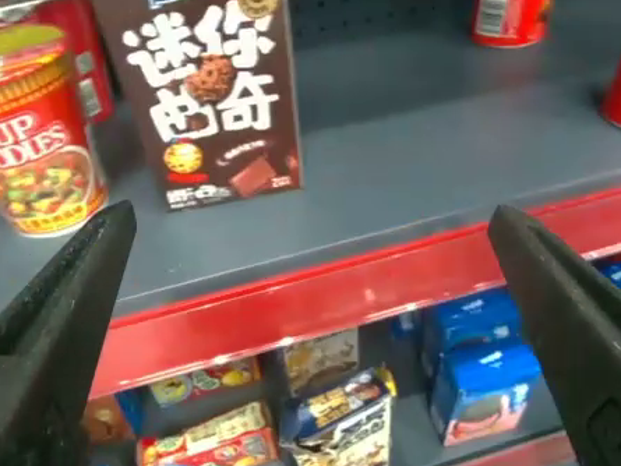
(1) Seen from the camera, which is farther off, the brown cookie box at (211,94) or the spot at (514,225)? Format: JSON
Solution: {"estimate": "brown cookie box at (211,94)"}
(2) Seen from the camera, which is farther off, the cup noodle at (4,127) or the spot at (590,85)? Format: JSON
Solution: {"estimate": "spot at (590,85)"}
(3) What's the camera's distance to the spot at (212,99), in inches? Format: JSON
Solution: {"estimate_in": 9.3}
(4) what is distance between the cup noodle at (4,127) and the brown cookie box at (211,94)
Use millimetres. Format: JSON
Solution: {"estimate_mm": 103}
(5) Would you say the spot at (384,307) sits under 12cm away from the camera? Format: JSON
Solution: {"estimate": false}
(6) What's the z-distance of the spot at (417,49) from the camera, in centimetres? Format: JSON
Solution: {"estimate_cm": 44.1}
